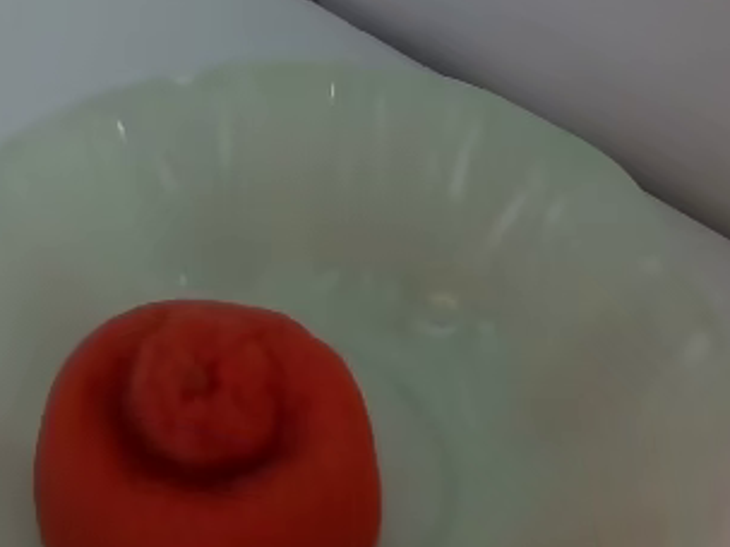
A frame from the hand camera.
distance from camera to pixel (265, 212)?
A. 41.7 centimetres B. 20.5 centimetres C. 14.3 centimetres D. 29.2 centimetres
A
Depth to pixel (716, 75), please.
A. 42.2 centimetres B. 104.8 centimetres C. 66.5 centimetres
A
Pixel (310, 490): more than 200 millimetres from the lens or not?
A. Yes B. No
A
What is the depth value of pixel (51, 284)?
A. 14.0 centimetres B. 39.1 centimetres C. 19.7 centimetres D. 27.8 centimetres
B
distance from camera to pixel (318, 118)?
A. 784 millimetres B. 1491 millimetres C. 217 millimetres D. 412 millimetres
D
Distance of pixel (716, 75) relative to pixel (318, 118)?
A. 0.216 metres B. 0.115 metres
B
